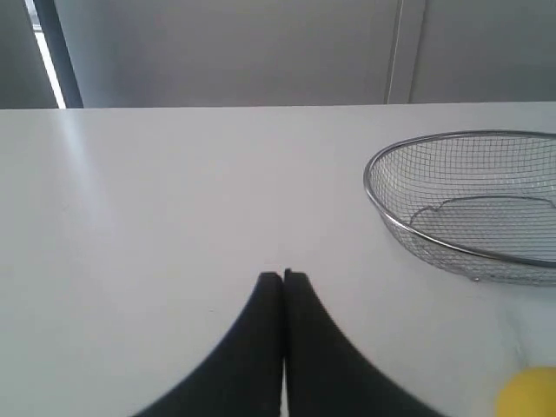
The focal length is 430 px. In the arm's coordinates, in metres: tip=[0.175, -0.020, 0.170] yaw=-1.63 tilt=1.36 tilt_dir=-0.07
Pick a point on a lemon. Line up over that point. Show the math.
Lemon: pixel (530, 392)
Spot straight below the gripper: below the image
Error right in the image ≈ 0.139 m
Error up in the image ≈ 0.053 m
Image right, in the arm's axes = (cos(yaw), sin(yaw)) = (cos(-1.63), sin(-1.63)) = (-0.059, -0.998)
Image up, in the arm's axes = (-sin(yaw), cos(yaw)) = (0.998, -0.059)
Move = error right · image right + error up · image up = 0.139 · (-0.059, -0.998) + 0.053 · (0.998, -0.059) = (0.045, -0.142) m
Target = tip + move = (0.175, -0.020) + (0.045, -0.142) = (0.220, -0.162) m
Distance to move = √(0.045² + (-0.142)²) = 0.149 m
Lined up before the move (within 0.02 m)? 0.149 ≥ 0.02, so no
